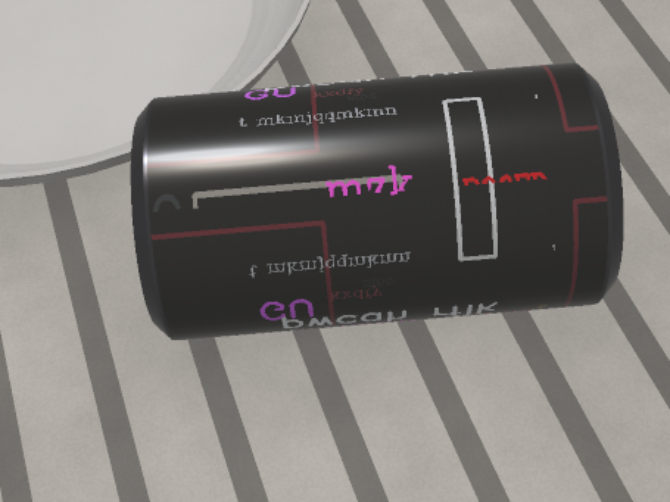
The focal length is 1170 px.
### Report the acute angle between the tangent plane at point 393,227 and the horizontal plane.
about 50°

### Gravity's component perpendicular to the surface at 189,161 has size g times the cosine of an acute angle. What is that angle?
about 13°

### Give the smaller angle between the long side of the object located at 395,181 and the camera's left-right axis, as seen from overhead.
about 4°

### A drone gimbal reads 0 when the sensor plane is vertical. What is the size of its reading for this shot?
about 54°

